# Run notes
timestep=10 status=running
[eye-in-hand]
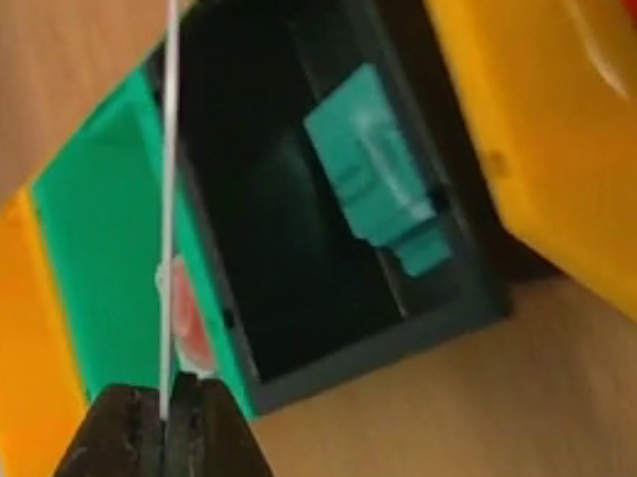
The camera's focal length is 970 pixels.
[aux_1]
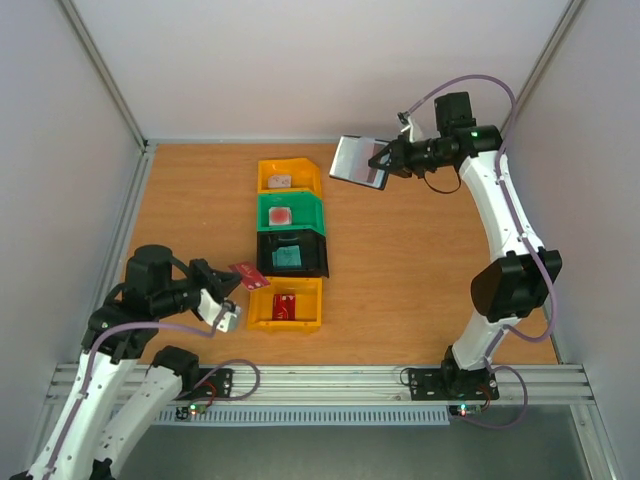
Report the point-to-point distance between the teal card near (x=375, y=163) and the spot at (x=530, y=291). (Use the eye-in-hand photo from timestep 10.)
7.0 centimetres

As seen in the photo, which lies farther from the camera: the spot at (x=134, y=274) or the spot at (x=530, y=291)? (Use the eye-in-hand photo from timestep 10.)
the spot at (x=134, y=274)

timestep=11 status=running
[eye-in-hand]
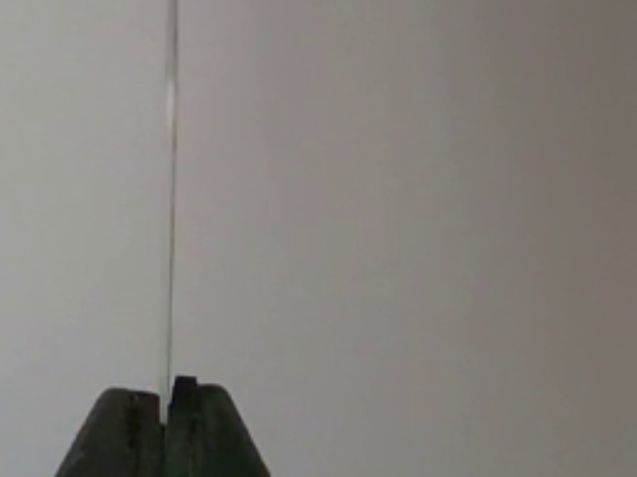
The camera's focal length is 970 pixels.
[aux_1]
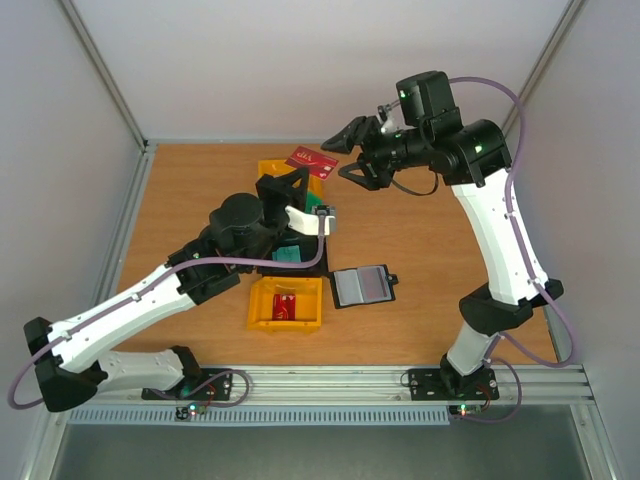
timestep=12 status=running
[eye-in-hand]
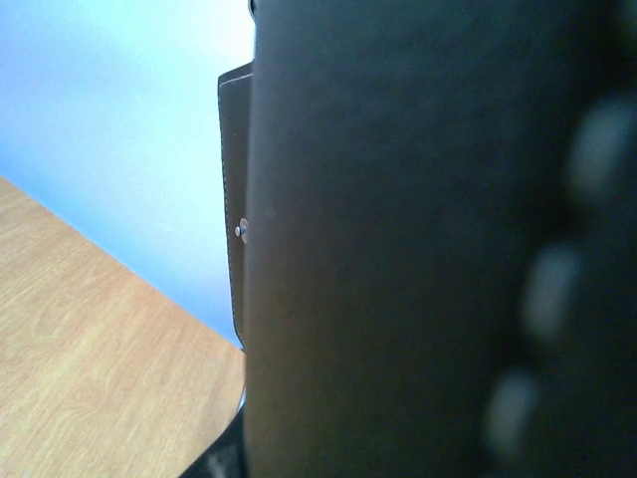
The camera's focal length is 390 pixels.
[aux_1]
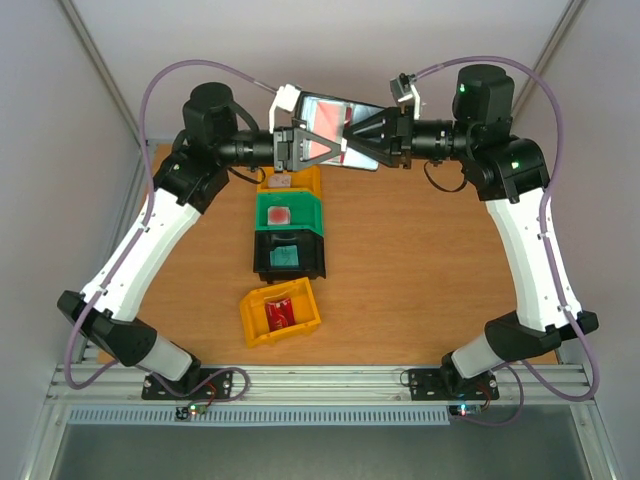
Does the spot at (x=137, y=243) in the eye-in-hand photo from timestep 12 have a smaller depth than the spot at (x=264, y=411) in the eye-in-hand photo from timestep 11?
no

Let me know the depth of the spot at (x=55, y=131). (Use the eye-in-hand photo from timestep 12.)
66.8 centimetres

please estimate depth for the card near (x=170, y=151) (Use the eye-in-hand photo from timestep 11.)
57.7 centimetres

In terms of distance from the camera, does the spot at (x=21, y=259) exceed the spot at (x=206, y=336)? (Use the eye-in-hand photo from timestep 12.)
no

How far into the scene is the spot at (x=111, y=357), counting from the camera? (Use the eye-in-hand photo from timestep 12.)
59.3 centimetres

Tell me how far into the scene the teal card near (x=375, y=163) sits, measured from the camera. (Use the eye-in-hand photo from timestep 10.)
37.1 centimetres

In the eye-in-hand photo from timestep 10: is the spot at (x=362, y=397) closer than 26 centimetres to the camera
no

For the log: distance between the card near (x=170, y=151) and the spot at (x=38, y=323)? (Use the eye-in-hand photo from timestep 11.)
13.0 centimetres

